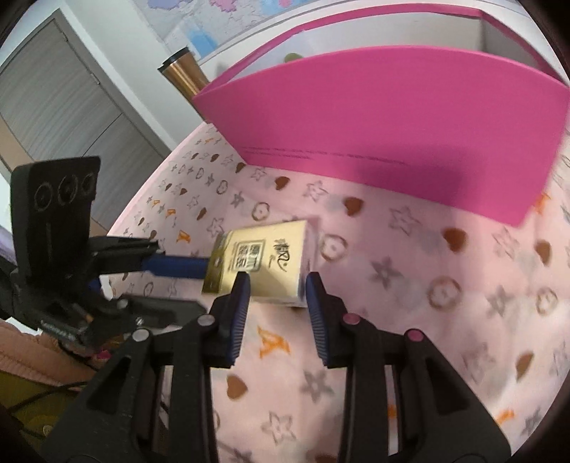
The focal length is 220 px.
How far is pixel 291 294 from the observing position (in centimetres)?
11.3

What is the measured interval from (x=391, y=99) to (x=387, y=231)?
8.3 cm

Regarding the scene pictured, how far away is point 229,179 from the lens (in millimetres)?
261

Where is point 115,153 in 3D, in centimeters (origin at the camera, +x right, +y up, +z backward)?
(-100.0, 44.0, -104.2)

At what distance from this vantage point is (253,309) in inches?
5.69

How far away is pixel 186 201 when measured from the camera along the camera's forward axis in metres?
0.283

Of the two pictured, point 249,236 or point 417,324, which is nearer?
point 417,324

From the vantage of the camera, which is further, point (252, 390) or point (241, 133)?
point (241, 133)

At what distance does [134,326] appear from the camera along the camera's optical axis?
0.292 feet

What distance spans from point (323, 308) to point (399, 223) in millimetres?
85

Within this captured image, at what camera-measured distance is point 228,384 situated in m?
0.117

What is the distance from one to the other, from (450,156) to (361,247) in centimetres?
8.2

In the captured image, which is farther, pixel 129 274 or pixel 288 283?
pixel 129 274

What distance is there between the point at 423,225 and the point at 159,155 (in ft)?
4.936

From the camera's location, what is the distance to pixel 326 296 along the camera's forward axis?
9.4cm

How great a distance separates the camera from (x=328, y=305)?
8.8cm

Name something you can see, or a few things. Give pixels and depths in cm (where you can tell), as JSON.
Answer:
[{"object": "grey door", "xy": [64, 107]}, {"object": "pink box", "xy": [391, 132], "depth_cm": 10.7}, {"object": "copper tumbler", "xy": [185, 71], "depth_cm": 35.8}]

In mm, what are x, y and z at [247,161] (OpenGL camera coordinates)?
(-35, 76, -256)
